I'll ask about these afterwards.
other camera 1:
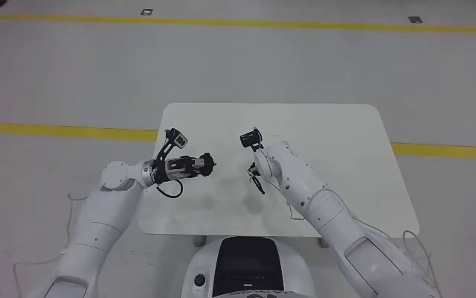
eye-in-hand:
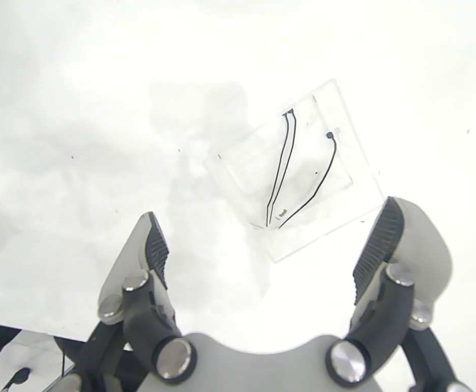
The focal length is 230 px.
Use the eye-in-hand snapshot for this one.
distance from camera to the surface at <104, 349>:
75 millimetres
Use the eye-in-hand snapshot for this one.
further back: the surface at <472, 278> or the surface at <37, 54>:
The surface at <472, 278>
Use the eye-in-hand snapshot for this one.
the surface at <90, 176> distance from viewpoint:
193 millimetres
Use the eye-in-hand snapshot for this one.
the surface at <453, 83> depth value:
157 millimetres
